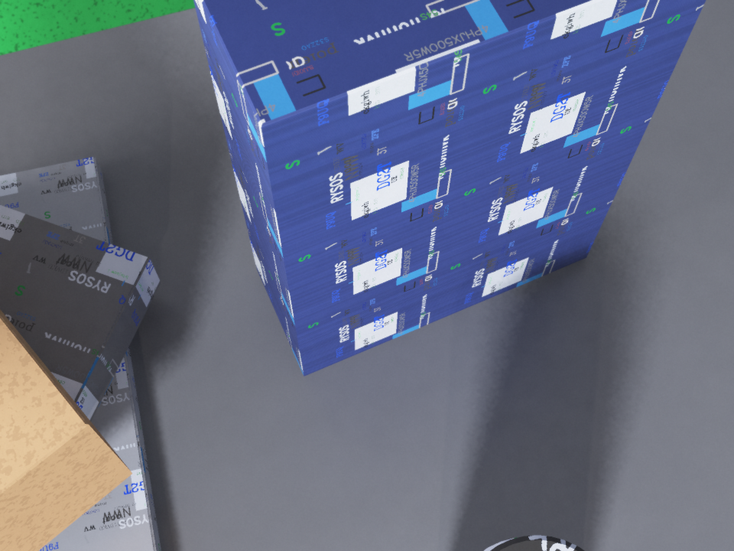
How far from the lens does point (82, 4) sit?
1.37m

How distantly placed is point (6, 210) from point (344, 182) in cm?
22.0

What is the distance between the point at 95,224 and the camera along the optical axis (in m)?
0.52

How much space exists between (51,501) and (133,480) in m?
0.07

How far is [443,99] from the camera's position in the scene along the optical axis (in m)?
0.33

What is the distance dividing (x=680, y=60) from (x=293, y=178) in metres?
0.34

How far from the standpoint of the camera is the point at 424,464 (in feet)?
1.60

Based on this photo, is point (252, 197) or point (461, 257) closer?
point (252, 197)

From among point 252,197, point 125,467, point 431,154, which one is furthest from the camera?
point 125,467

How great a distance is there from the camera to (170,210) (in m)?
0.54

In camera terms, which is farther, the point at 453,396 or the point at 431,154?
the point at 453,396

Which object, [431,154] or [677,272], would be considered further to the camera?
[677,272]

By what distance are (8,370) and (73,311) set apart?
3.76 inches

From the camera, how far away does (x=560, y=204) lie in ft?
1.47

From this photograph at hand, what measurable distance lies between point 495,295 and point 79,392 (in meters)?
0.21

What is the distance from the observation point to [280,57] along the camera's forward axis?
0.31m

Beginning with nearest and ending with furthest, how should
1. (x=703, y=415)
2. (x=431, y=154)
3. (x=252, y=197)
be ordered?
(x=431, y=154) < (x=252, y=197) < (x=703, y=415)

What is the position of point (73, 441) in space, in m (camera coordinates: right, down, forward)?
(-0.107, 0.060, 0.370)

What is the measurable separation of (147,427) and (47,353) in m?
0.06

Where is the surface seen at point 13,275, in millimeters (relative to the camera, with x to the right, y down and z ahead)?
(-166, 0, 478)

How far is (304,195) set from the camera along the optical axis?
1.126ft

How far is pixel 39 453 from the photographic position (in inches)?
14.34

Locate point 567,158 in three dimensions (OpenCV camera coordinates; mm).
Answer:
(80, -47, 409)
